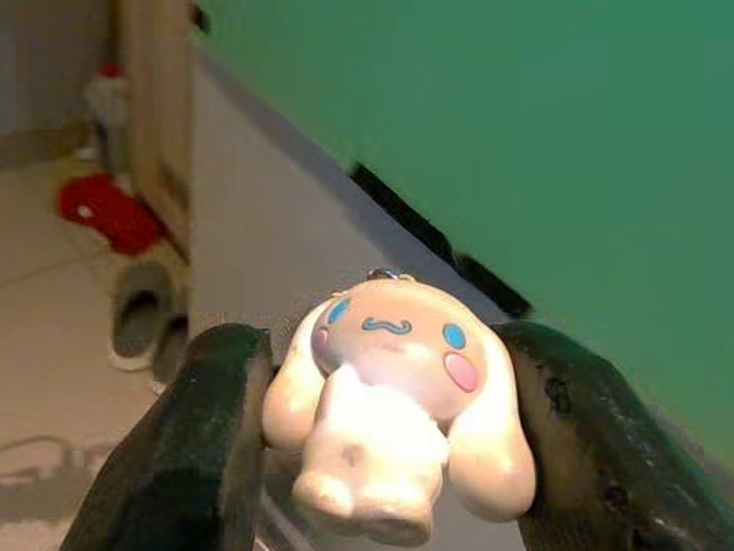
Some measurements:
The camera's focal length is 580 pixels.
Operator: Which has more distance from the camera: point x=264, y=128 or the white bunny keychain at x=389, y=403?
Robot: point x=264, y=128
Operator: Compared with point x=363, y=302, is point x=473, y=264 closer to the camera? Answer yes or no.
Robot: no
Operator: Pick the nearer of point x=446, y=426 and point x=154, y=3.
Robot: point x=446, y=426
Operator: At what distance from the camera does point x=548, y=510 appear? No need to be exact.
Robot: 3 in
